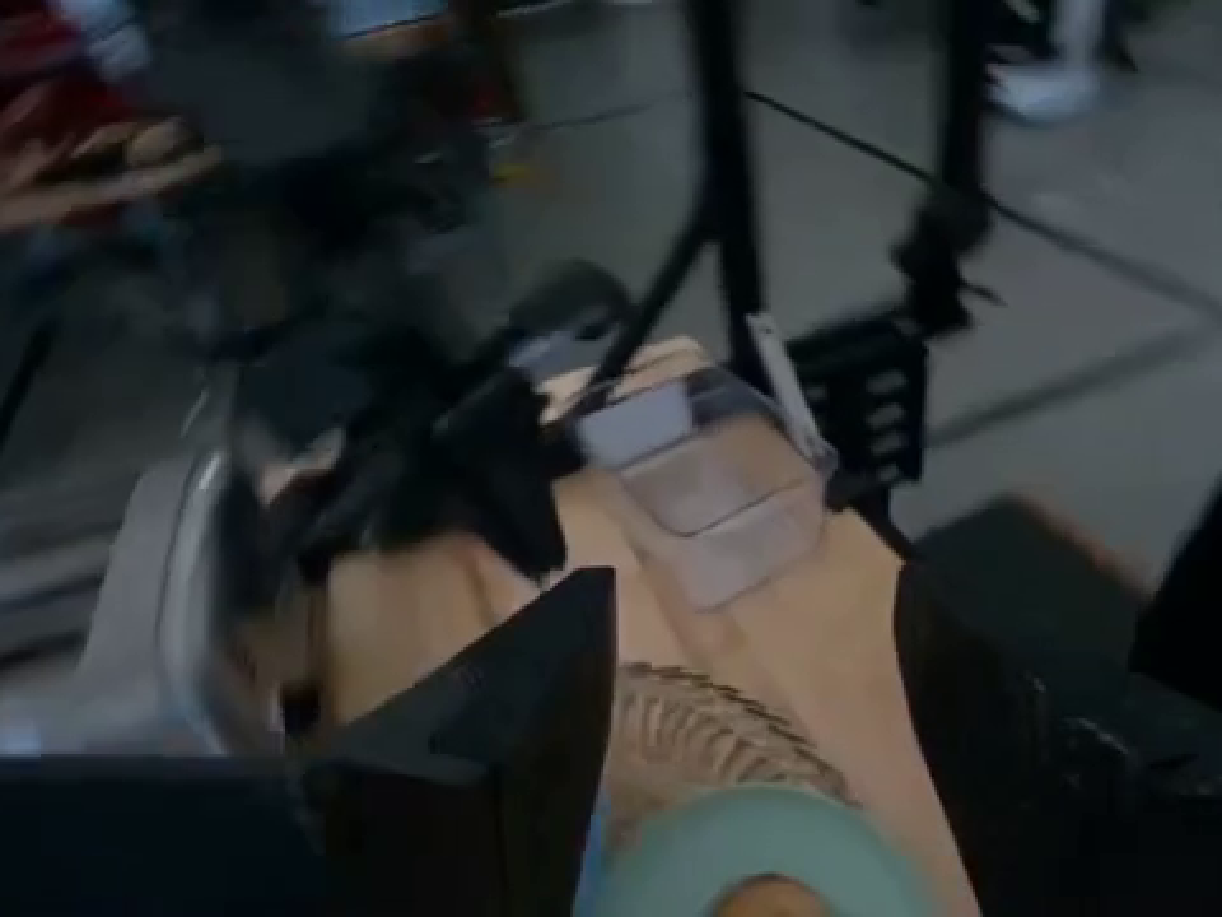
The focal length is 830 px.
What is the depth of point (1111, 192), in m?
3.417
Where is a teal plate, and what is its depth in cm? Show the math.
Position in the image: (757, 829)
Opposite edges: (622, 850), (897, 850)
Apparent size = 897 − 622 = 275 px
Physical size ≈ 16.2 cm
Depth = focal length × physical size / apparent size = 830 × 16.2 / 275 = 48.9 cm
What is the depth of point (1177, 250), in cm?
296.2
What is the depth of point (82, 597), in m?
0.501
